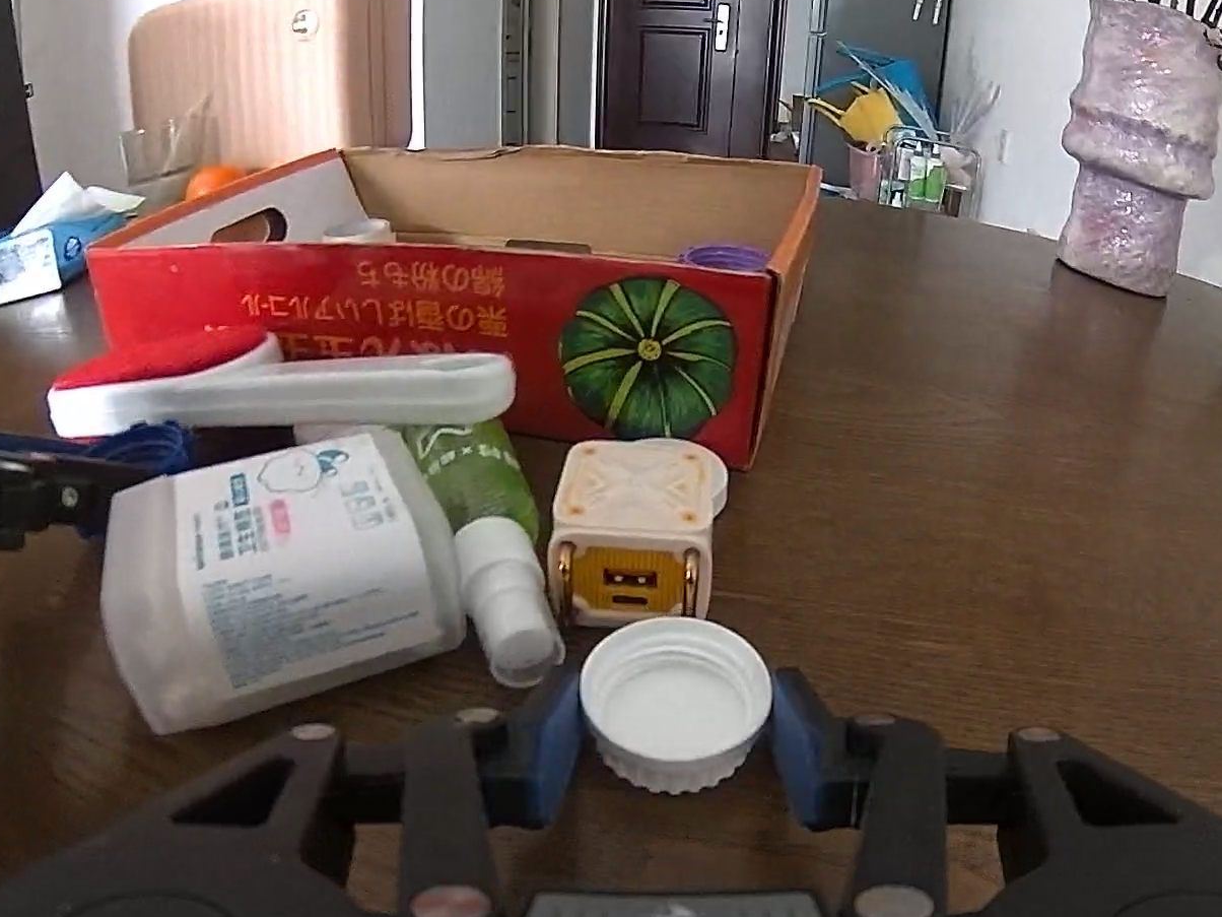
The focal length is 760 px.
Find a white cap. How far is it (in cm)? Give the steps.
Position in the image: (675, 704)
Opposite edges: (676, 617), (676, 794)
Apparent span = 794 - 617 = 177 px
True span ~ 3.6 cm
Depth = focal length * true span / apparent span = 760 * 3.6 / 177 = 15.5 cm
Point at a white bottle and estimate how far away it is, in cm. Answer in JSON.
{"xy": [289, 577], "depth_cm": 14.6}
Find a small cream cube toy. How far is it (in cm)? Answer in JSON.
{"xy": [634, 536], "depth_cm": 17.9}
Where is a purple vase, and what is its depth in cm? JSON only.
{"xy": [1142, 171], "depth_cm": 46.9}
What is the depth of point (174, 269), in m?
0.26
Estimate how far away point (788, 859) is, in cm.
14.3
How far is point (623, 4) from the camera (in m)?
4.04
